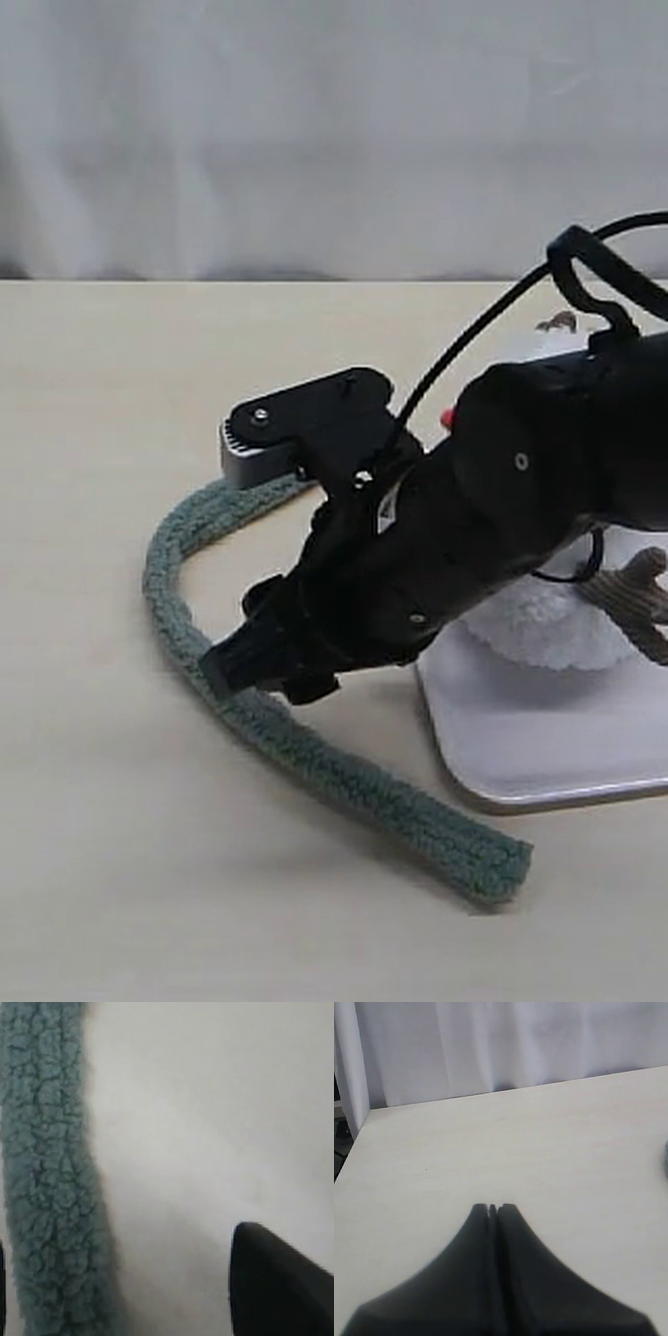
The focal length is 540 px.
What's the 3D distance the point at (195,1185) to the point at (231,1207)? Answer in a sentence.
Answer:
Taking depth into account, the point at (195,1185) and the point at (231,1207) are 14 millimeters apart.
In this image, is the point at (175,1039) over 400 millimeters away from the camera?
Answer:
No.
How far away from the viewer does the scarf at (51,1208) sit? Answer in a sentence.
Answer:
The photo places the scarf at (51,1208) at a depth of 169 millimeters.
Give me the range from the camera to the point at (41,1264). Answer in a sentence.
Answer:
Looking through the camera, the point at (41,1264) is about 165 millimeters away.
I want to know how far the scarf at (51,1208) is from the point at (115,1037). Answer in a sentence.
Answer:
The distance of the scarf at (51,1208) from the point at (115,1037) is about 65 millimeters.
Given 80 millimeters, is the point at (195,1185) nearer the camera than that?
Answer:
No.
